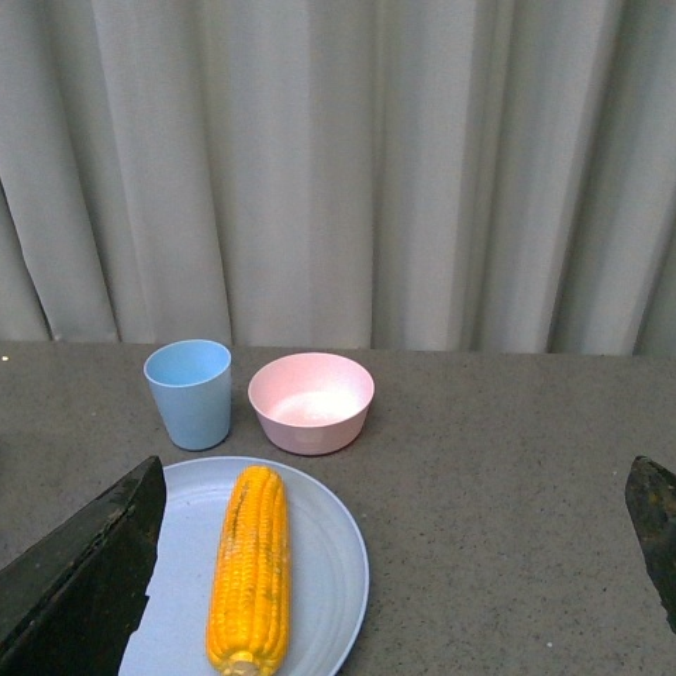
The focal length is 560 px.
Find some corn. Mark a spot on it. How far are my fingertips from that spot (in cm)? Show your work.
Where the fingertips would meet: pixel (382, 470), depth: about 10.0 cm
Corn: pixel (251, 580), depth: about 34.7 cm
Ahead = object depth - fingertip depth = 34.7 - 10.0 = 24.7 cm
Right of the fingertips: about -6.2 cm
Down from the fingertips: about 12.4 cm
Distance = sqrt(ahead^2 + right^2 + down^2) = sqrt(24.7^2 + (-6.2)^2 + 12.4^2) = 28.3 cm
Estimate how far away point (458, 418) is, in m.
0.571
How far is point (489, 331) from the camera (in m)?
0.718
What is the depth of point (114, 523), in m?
0.080
